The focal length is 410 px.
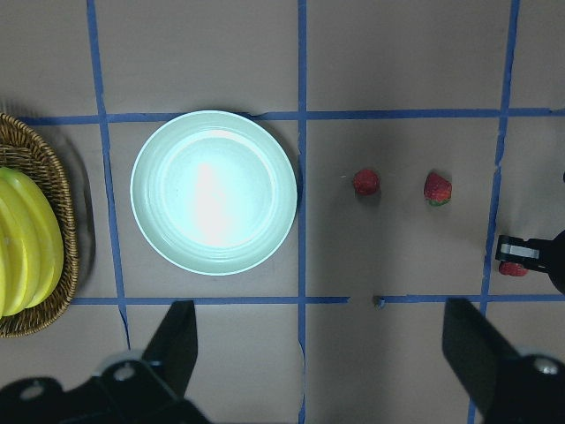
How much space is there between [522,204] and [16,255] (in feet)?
1.92

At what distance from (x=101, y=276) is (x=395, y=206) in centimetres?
38.5

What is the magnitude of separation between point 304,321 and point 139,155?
11.54 inches

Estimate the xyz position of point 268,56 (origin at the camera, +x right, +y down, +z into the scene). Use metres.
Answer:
(-0.024, -0.176, 0.471)

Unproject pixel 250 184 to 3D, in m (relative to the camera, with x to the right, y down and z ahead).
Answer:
(-0.048, -0.032, 0.497)

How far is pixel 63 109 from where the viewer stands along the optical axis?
1.592 feet

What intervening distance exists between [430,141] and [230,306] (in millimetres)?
325

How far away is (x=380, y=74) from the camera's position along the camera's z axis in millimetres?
474

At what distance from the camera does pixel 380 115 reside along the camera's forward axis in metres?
0.48

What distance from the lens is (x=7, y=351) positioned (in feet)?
1.83

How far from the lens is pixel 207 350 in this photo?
0.56m

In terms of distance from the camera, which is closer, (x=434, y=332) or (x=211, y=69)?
(x=211, y=69)

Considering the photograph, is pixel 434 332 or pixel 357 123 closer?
pixel 357 123

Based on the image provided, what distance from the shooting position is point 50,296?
0.52 m

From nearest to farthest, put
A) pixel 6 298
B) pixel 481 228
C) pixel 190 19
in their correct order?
1. pixel 6 298
2. pixel 190 19
3. pixel 481 228

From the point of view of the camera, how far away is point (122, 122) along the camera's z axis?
488 mm

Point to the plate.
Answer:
(214, 193)

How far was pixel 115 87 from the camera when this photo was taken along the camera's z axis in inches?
18.86
